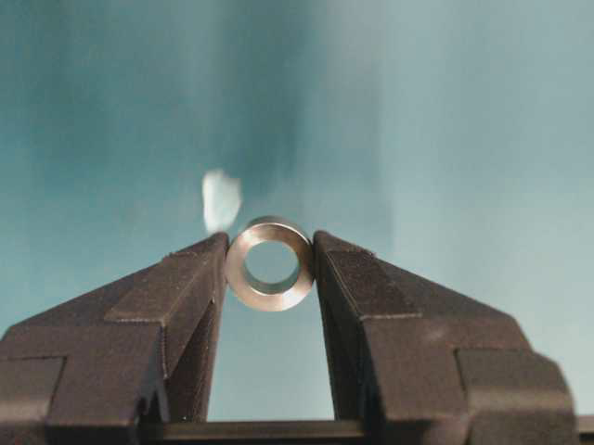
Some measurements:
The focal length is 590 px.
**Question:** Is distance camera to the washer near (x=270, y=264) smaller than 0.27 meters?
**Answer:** yep

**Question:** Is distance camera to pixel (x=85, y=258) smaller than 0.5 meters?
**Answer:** yep

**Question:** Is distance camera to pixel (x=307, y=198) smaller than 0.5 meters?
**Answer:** yep

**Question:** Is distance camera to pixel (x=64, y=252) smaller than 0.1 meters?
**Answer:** nope

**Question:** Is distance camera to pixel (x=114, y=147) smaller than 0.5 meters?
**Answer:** yep

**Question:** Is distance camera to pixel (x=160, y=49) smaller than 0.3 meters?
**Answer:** yep

